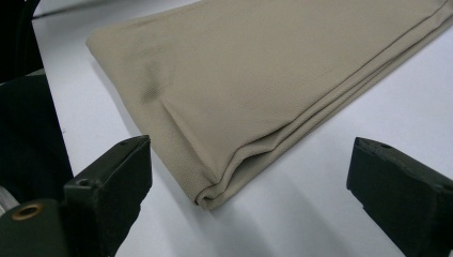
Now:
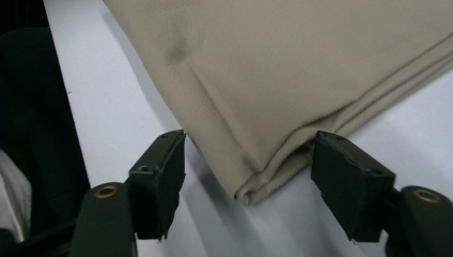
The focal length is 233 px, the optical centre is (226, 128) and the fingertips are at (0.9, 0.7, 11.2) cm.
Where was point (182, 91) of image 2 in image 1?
[155, 124]
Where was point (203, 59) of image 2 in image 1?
[173, 96]
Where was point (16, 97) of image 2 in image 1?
[16, 139]
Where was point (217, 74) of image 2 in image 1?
[184, 108]
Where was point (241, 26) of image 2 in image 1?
[204, 66]
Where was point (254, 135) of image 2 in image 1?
[209, 155]
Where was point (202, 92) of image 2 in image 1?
[171, 123]
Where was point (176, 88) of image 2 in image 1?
[151, 122]
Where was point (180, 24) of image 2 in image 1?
[153, 68]
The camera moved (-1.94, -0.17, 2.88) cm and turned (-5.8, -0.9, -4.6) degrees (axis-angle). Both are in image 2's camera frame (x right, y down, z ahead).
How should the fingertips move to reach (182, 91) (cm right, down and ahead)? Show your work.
Same point in image 1: (155, 124)
Lens distortion: small
Corrected for the turn = (155, 124) rotated by (5.8, 0.9, 4.6) degrees = (160, 95)
Parallax in x = 160 - 182 = -22 px
Pixels from centre = 160 - 226 = -66 px
Depth = (focal length · move right - pixels from centre · move ahead) / parallax = (233 · (-1.94) - (-66) · 2.88) / (-22) = (-452.02 - (-190.08)) / (-22) = -261.94 / (-22) = 11.9 cm
Right of the camera = (x - centre x) · depth / focal length = (182 - 226) · 11.9 / 233 = -2.2 cm
Down from the camera = (y - centre y) · depth / focal length = (91 - 128) · 11.9 / 233 = -1.9 cm
From the fingertips = (right, down, depth) - fingertips = (-2.2, -1.9, 11.9) - (0.9, 0.7, 11.2) = (-3.1, -2.6, 0.7) cm
Would the fingertips close on that exact spot? no
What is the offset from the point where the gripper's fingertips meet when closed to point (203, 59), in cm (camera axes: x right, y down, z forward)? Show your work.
Same point in image 1: (173, 96)
Lens distortion: small
Corrected for the turn = (173, 96) rotated by (5.8, 0.9, 4.6) degrees = (180, 68)
Parallax in x = 180 - 203 = -23 px
Pixels from centre = 180 - 226 = -46 px
Depth = (focal length · move right - pixels from centre · move ahead) / parallax = (233 · (-1.94) - (-46) · 2.88) / (-23) = (-452.02 - (-132.48)) / (-23) = -319.54 / (-23) = 13.9 cm
Right of the camera = (x - centre x) · depth / focal length = (203 - 226) · 13.9 / 233 = -1.4 cm
Down from the camera = (y - centre y) · depth / focal length = (59 - 128) · 13.9 / 233 = -4.1 cm
From the fingertips = (right, down, depth) - fingertips = (-1.4, -4.1, 13.9) - (0.9, 0.7, 11.2) = (-2.3, -4.8, 2.7) cm
Would the fingertips close on that exact spot? no
